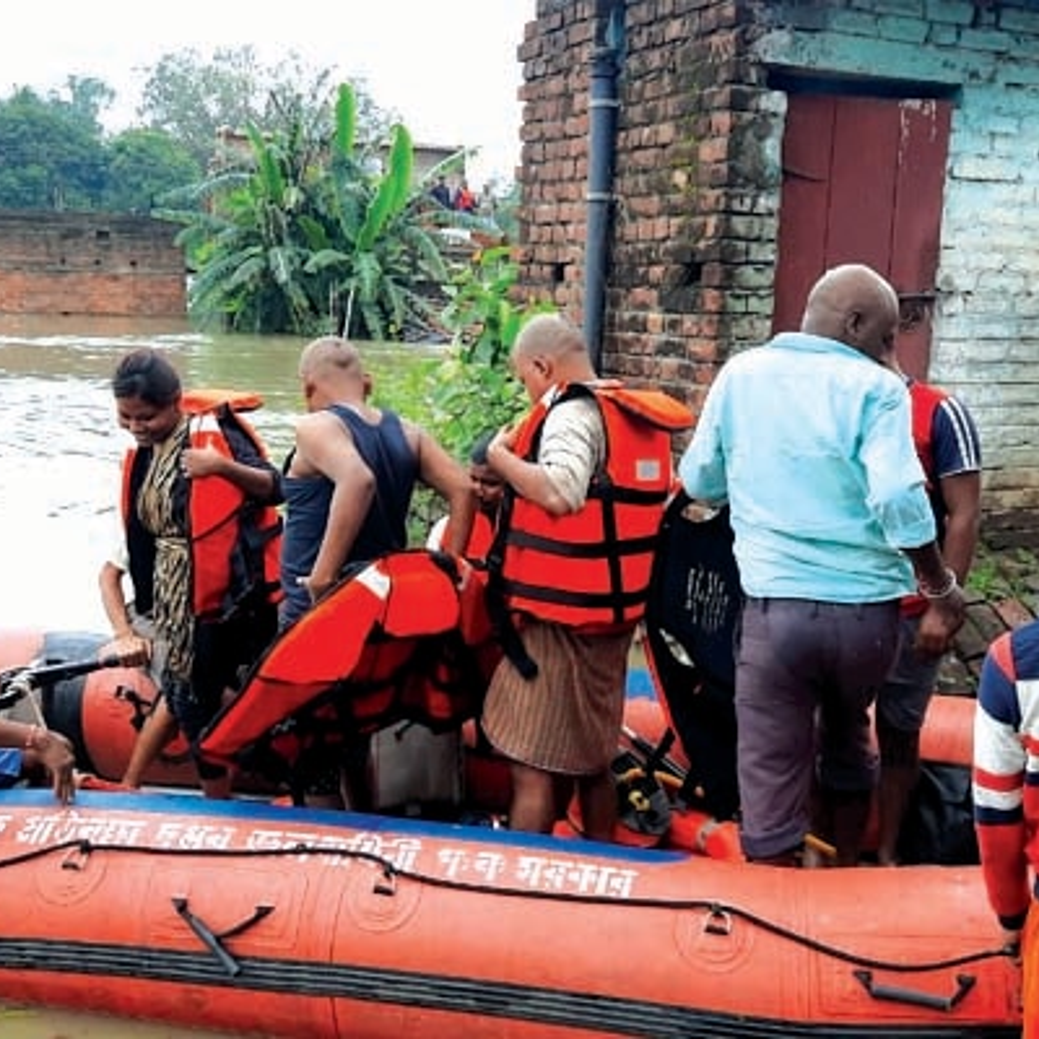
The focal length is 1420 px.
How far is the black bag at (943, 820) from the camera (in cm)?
381.6
